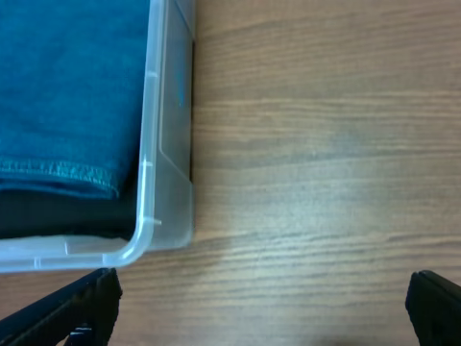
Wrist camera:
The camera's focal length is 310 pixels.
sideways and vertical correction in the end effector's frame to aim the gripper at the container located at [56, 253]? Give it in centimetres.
16.1 centimeters left, then 8.6 centimeters down.
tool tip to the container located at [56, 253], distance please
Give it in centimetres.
21.8 centimeters.
